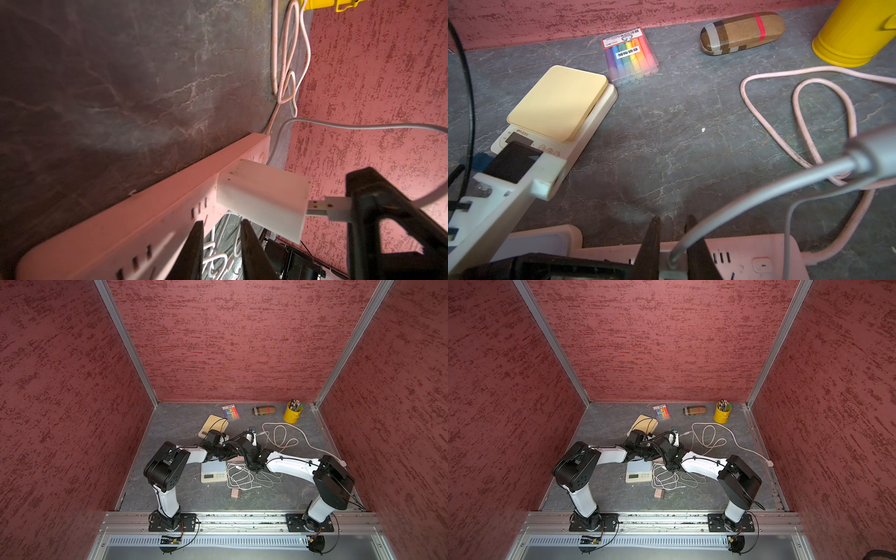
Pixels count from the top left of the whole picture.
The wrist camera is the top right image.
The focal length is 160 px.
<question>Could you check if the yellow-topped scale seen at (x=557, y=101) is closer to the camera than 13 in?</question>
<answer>yes</answer>
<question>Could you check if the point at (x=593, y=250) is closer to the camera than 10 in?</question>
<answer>yes</answer>
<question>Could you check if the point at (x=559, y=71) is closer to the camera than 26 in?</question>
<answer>yes</answer>
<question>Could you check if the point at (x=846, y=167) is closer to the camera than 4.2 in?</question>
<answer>yes</answer>
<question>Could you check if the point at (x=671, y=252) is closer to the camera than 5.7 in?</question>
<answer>yes</answer>
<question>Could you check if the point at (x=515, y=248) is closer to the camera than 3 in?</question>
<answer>no</answer>
